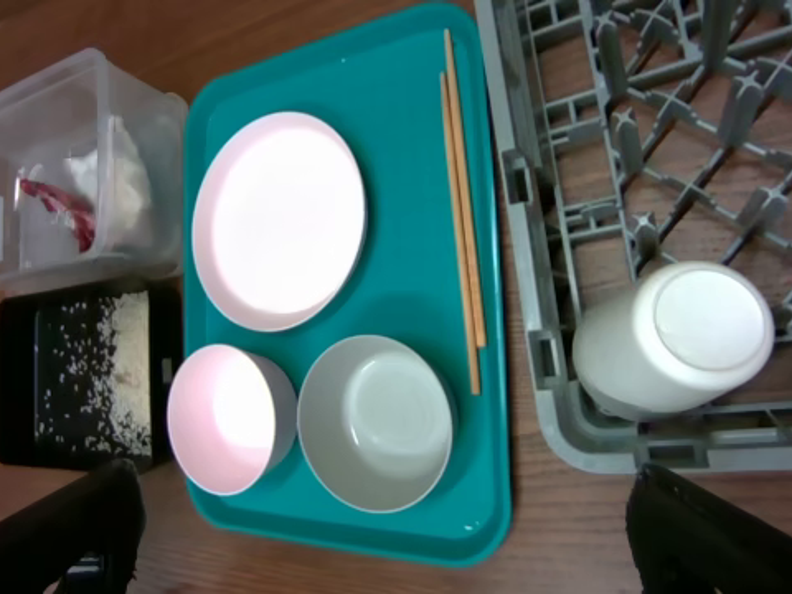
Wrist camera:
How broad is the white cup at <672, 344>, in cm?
The white cup at <672, 344>: about 6.2 centimetres.

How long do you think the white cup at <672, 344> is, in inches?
Best guess, 3.8 inches.

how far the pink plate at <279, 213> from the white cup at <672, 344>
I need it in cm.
Approximately 33.7 centimetres.

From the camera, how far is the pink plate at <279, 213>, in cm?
The depth is 46.8 centimetres.

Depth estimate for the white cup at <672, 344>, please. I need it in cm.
I'd estimate 22.1 centimetres.

